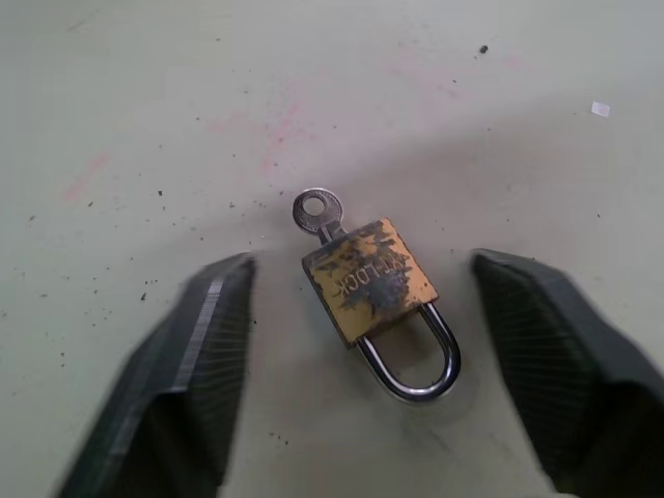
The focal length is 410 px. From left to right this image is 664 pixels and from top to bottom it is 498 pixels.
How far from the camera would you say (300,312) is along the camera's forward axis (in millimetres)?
99

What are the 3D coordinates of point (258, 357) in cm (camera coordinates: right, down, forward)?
(-1.6, 2.5, 9.4)

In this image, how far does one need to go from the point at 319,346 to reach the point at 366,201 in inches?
1.61

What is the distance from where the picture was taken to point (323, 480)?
0.084m

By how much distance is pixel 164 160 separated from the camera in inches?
4.68

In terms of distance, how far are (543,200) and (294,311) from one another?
73mm

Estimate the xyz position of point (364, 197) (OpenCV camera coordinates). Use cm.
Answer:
(1.0, -1.4, 11.2)

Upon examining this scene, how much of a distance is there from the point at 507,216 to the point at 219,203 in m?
0.078

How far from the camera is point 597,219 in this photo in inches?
4.23

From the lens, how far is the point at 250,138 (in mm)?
122

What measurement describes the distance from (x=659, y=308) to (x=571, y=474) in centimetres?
5.5

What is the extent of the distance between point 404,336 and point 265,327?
3.3 cm

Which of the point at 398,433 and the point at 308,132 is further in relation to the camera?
the point at 308,132

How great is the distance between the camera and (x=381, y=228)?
101 millimetres

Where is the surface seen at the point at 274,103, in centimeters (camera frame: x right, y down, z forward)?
(-1.6, -4.5, 12.7)

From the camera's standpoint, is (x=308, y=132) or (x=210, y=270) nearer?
(x=210, y=270)

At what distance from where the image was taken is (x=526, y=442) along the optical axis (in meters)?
0.083

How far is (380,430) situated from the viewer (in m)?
0.088

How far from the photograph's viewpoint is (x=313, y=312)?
0.099 metres

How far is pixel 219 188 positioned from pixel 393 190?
0.159 feet

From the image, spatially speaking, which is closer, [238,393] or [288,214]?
[238,393]
